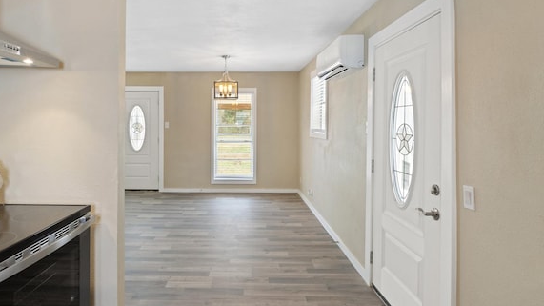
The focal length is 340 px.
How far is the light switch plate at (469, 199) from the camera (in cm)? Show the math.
Opposite edges: (468, 185), (469, 209)
Physical size ≈ 11.9 cm
Size in pixels = √((469 − 468)² + (209 − 185)²) = 24 px
Distance from the camera = focal length × physical size ÷ size in pixels = 340 × 11.9 ÷ 24 = 168.6 cm
